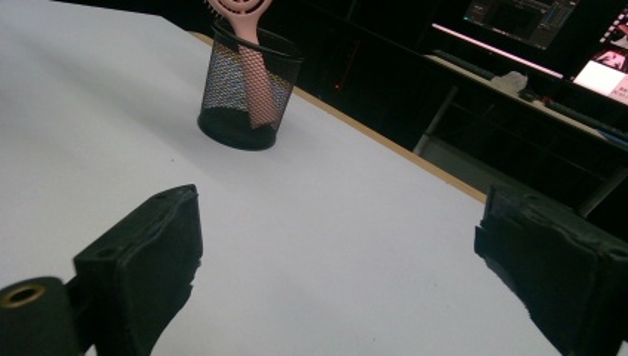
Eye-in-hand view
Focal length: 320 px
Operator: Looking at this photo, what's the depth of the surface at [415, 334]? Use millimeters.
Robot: That's 201 millimeters.
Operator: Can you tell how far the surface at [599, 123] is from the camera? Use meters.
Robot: Close to 1.220 meters.
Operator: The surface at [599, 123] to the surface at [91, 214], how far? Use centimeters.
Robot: Looks like 161.5 centimeters.
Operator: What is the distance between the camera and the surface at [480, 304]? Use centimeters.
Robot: Looks like 24.6 centimeters.
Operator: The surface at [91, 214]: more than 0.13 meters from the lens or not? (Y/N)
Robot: Y.
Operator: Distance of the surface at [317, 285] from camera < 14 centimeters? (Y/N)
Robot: N.
